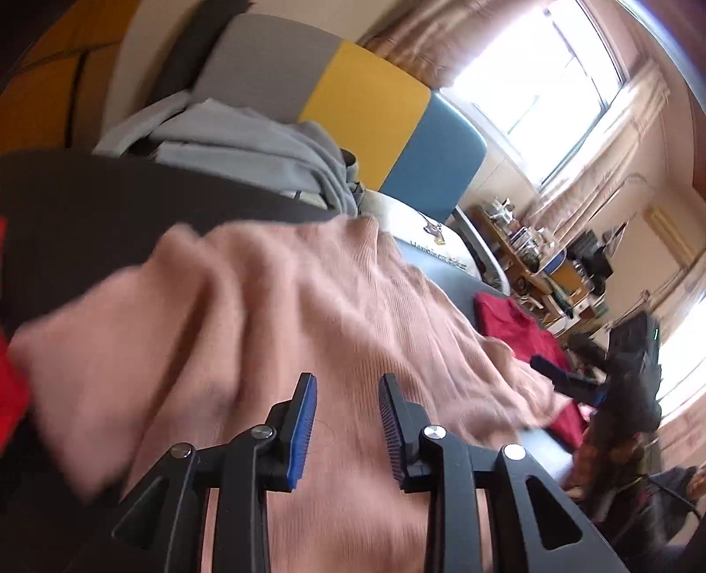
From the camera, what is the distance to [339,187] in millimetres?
639

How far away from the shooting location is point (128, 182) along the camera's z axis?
25.1 centimetres

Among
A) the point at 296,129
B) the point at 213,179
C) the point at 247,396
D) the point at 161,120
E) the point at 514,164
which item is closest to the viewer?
the point at 247,396

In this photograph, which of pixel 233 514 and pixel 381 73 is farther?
pixel 381 73

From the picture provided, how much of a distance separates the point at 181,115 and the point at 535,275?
65.65 inches

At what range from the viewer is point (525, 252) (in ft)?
4.122

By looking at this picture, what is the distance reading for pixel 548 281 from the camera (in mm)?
1288

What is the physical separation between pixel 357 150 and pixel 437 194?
379 millimetres

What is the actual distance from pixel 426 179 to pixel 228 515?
3.604ft

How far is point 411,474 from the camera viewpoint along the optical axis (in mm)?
66

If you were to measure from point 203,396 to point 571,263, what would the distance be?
224.7 cm

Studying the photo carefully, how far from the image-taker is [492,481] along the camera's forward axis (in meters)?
0.062

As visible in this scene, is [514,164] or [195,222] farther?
[514,164]

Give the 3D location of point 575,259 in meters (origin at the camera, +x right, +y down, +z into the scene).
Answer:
(1.742, -0.366, 1.510)

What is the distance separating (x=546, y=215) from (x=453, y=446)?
1947mm

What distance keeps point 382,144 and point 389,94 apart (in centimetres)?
19.3

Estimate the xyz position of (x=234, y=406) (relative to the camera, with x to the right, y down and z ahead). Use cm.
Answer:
(-6.6, 5.9, 14.5)

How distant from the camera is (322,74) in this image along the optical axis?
63.0 cm

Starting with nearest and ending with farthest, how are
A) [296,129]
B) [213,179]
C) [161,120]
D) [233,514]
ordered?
[233,514] < [213,179] < [161,120] < [296,129]

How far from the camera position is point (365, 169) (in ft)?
2.882

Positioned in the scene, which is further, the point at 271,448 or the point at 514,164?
the point at 514,164

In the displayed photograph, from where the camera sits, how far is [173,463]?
5.7 cm

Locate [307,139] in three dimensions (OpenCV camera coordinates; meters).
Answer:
(-0.102, -0.445, 0.620)
